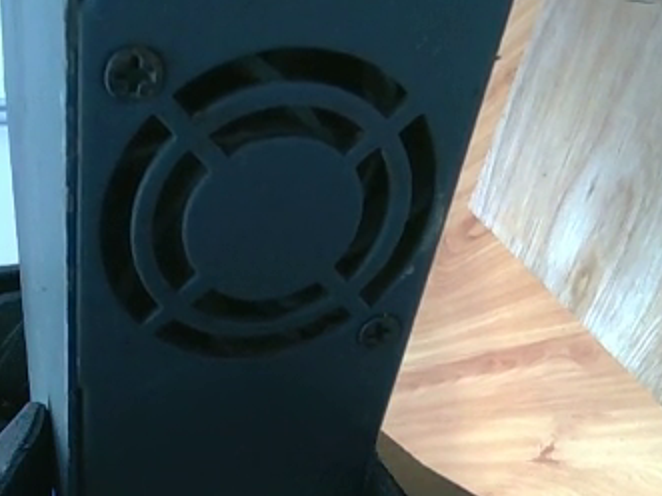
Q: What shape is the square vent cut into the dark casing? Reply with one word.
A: Round
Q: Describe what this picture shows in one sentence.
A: A close-up of a dark box-shaped device with a round slotted vent and two screws, with light wood-grain surfaces to the right.
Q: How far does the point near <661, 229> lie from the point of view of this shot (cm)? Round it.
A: That's 40 centimetres.
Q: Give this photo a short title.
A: Dark casing with round vent
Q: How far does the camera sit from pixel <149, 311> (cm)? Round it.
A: I'd estimate 8 centimetres.
